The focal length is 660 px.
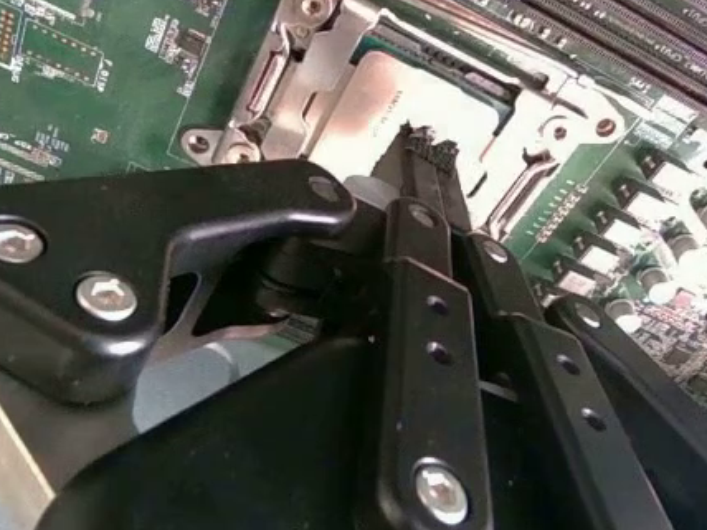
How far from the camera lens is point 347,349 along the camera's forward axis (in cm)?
8.8

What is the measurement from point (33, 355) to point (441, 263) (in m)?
0.065

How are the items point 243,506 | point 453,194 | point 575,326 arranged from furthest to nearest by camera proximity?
1. point 453,194
2. point 575,326
3. point 243,506

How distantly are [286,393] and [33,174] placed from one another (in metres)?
0.147

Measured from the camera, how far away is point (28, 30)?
16.2 centimetres

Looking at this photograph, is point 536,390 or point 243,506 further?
point 536,390

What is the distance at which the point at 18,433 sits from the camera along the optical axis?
68mm

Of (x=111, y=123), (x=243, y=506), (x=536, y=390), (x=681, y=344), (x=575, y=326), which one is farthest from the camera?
(x=681, y=344)

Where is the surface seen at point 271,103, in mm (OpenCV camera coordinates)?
(-21, -41, 164)

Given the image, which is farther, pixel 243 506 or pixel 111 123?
pixel 111 123

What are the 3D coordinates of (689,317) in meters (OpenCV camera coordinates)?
(0.108, 0.017, 0.208)

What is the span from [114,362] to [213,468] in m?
0.016

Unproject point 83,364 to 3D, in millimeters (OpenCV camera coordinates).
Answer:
(-28, 10, 69)

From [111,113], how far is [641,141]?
143mm

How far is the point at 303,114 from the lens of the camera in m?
0.165

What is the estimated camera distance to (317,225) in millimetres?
107

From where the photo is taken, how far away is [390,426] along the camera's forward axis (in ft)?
0.232

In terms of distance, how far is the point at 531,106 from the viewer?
0.523ft

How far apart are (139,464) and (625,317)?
0.560 ft

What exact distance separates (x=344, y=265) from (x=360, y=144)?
6.4cm

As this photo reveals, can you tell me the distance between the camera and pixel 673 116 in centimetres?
16.6

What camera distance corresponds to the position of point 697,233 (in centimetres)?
18.7

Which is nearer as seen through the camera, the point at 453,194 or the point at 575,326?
the point at 575,326
